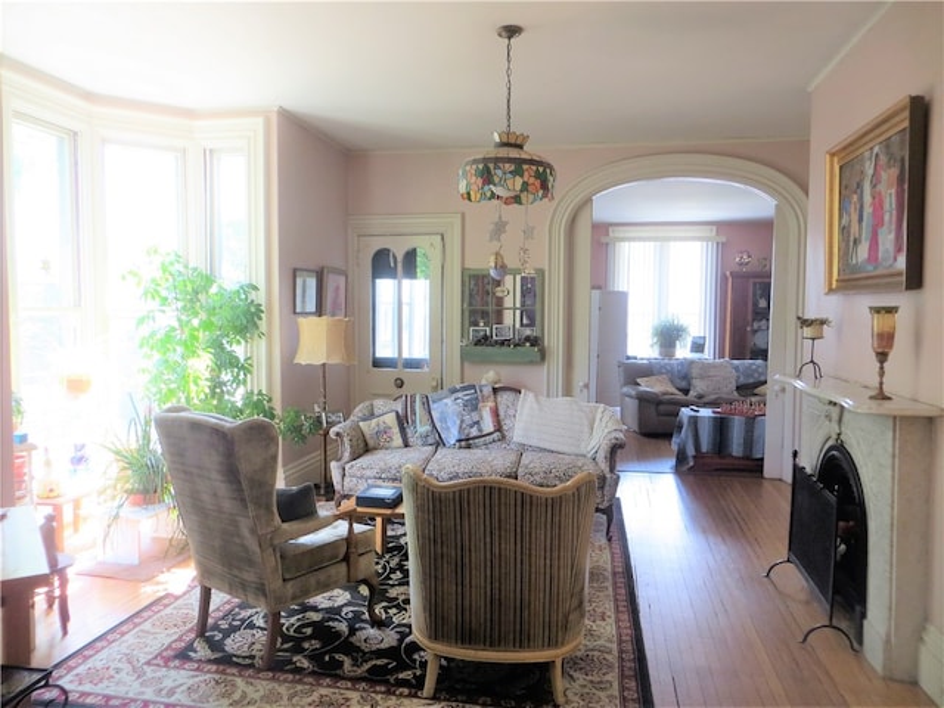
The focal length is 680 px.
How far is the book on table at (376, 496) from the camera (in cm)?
369.0
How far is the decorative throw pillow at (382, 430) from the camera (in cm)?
493.8
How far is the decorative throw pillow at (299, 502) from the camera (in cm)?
308.6
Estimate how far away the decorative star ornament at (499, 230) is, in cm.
605.1
